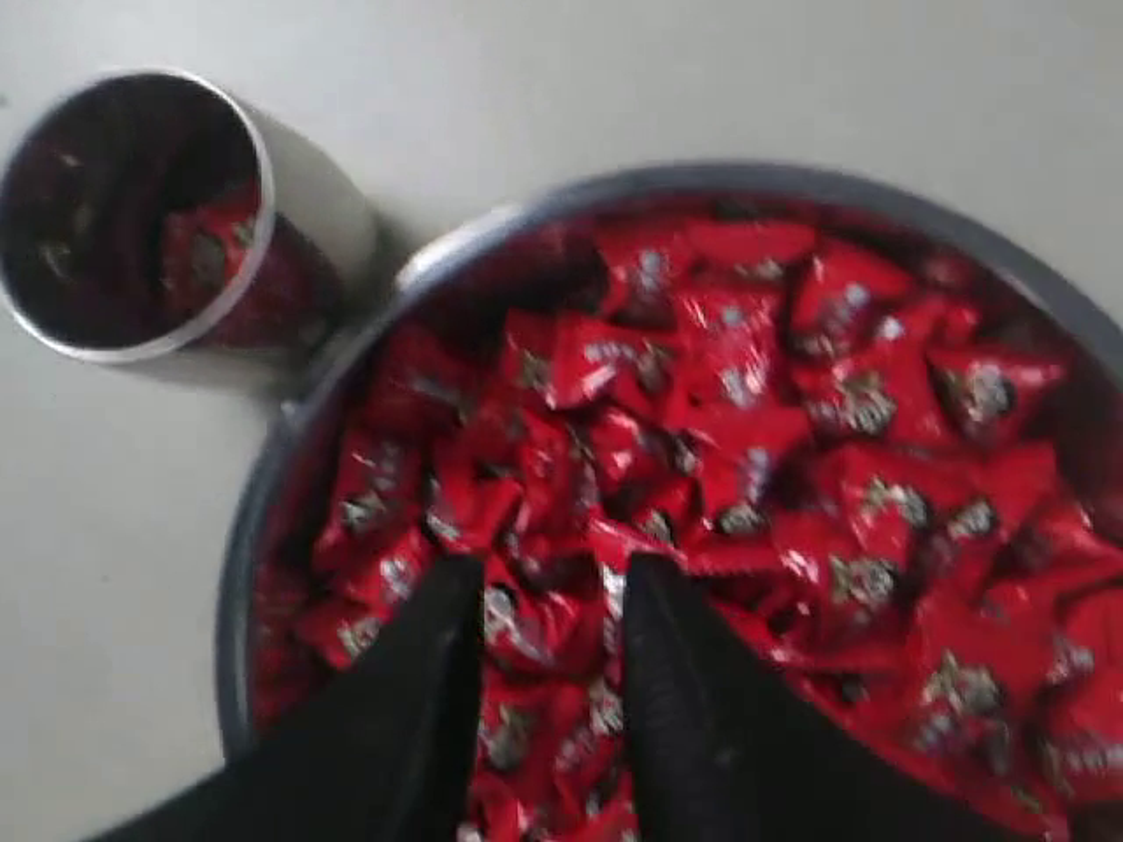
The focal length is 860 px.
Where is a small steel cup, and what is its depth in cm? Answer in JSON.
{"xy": [143, 148], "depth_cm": 20.9}
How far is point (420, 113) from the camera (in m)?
0.257
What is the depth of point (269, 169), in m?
0.177
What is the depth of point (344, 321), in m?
0.217
